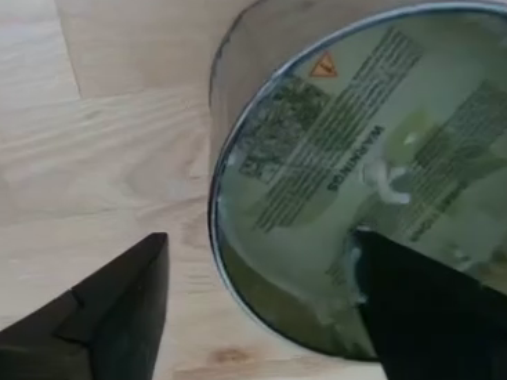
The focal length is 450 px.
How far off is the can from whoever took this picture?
0.101 m.
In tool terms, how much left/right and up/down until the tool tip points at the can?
Shift it 0.037 m right and 0.031 m up.
